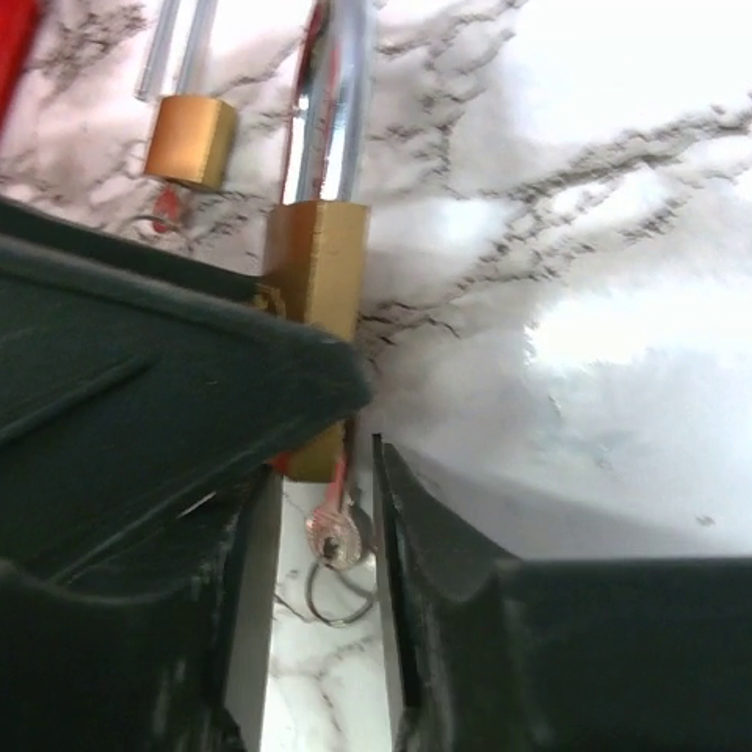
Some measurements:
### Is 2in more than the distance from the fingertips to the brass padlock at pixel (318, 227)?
no

